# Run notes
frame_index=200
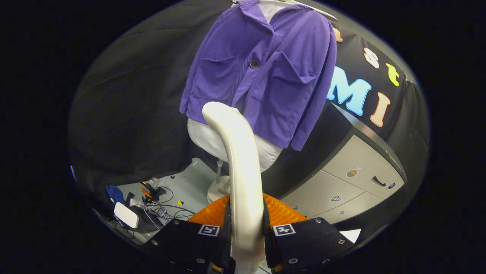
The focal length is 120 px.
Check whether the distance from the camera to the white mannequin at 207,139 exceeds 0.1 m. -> yes
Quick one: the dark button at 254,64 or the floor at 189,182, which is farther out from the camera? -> the floor
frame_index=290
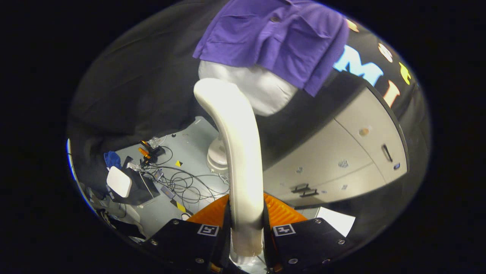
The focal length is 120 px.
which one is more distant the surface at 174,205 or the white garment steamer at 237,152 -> the surface at 174,205
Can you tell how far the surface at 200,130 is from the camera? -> 1.078 m
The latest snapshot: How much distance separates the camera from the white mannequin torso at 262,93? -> 0.297 m
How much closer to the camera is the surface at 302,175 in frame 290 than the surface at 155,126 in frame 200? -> 0.143 m
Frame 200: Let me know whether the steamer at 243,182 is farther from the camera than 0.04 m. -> yes
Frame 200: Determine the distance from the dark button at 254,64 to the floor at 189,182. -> 1.082 m
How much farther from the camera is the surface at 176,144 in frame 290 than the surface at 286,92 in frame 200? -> 0.719 m
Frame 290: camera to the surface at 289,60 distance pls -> 0.214 m
